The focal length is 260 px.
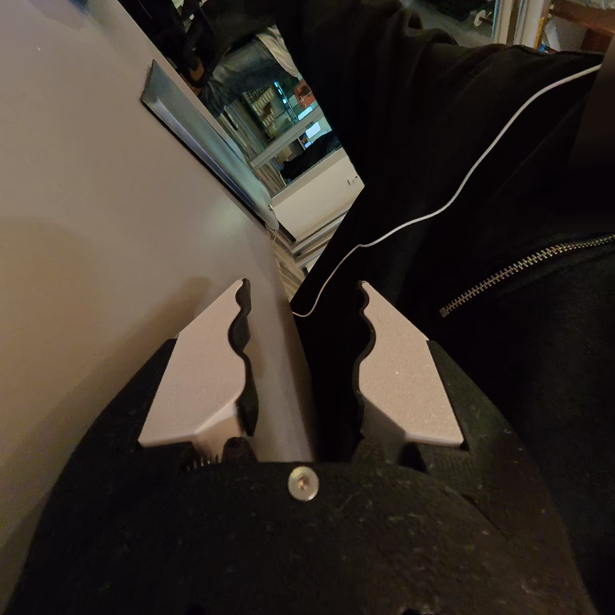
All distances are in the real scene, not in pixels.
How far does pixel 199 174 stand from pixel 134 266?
17.4 centimetres

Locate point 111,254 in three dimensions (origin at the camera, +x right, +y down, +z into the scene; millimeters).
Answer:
(-97, -26, 128)

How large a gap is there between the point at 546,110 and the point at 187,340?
1.089 feet

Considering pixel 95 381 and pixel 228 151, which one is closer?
pixel 95 381

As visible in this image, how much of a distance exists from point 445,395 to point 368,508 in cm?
3.9

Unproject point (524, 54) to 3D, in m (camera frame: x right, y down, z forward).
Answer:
(0.216, -0.252, 0.257)

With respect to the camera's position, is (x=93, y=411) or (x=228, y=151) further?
(x=228, y=151)

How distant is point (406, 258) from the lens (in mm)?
254

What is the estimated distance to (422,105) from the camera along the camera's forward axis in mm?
301

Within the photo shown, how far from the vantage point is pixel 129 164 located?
6.88 inches

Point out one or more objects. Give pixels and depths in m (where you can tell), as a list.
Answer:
- metal zip (523,263): 0.196 m
- thin white cable (447,205)
- tabletop (100,199): 0.139 m

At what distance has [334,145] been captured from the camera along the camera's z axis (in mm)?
3354

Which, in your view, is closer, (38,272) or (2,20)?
(38,272)

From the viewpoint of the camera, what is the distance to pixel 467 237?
230mm

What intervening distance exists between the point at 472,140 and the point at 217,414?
31.8 cm

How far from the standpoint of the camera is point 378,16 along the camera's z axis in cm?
30.8

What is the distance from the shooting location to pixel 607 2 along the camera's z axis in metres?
1.533

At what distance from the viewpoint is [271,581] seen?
0.039 metres
